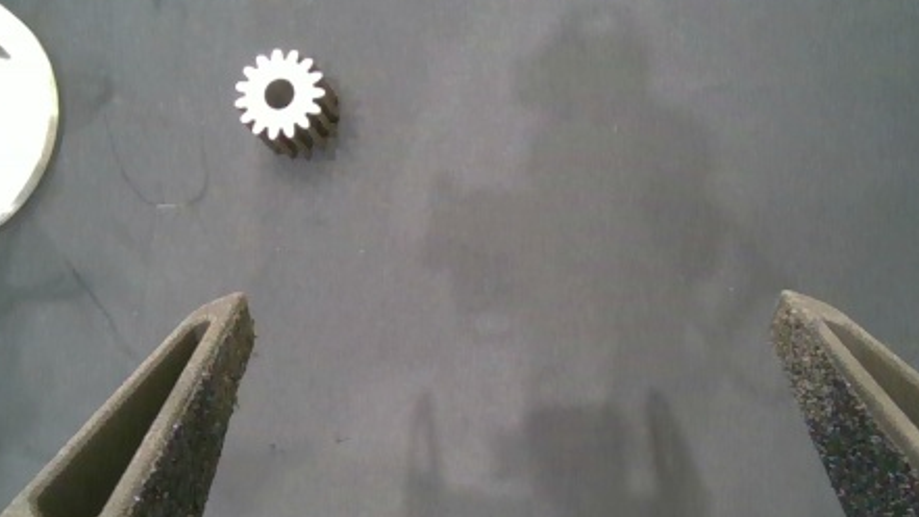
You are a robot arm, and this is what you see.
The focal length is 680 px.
Prompt: In the real world, how wide is the gear? (Unit: m) Roughly is fine.
Response: 0.04m

